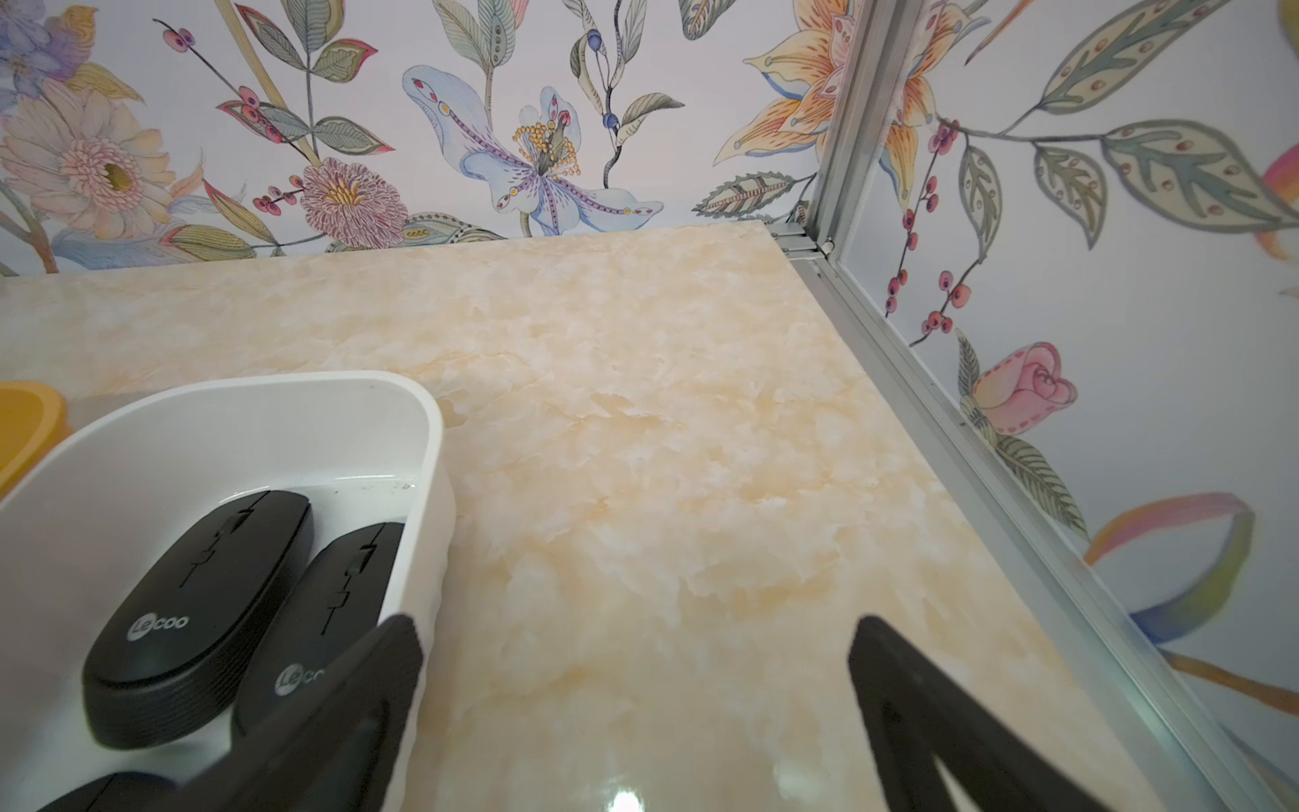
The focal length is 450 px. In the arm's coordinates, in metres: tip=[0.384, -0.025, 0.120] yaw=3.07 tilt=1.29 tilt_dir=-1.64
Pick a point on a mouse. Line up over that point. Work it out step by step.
Mouse: pixel (173, 647)
Going straight down, the gripper lands at: (640, 770)
Offset right in the image ≈ -0.171 m
Offset up in the image ≈ 0.027 m
Image right, in the arm's axes = (cos(yaw), sin(yaw)) = (cos(3.07), sin(3.07)) = (-0.997, 0.072)
Image up, in the arm's axes = (-sin(yaw), cos(yaw)) = (-0.072, -0.997)
Move = offset right * image right + offset up * image up = -0.171 * (-0.997, 0.072) + 0.027 * (-0.072, -0.997) = (0.169, -0.039) m
Goal = tip + move = (0.384, -0.025) + (0.169, -0.039) = (0.553, -0.064) m
Length of the move = sqrt(0.169^2 + (-0.039)^2) = 0.173 m
Lined up before the move (within 0.02 m)? 0.173 >= 0.02, so no
